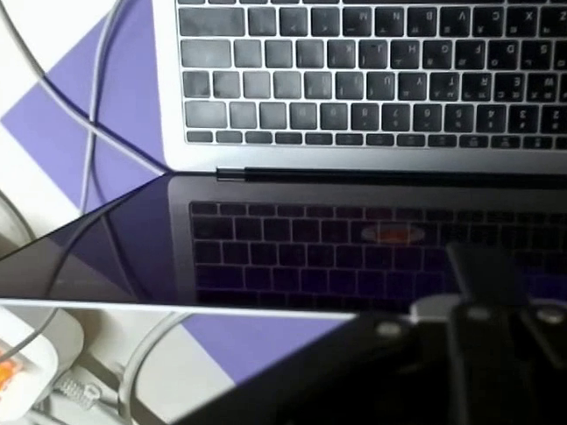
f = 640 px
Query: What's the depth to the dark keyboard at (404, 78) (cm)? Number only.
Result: 38
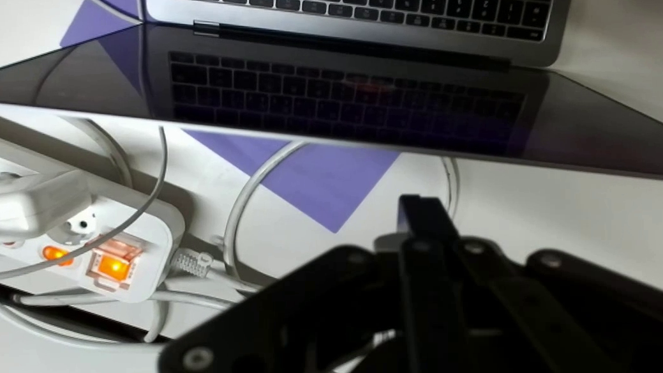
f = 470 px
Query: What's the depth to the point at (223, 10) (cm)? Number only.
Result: 33
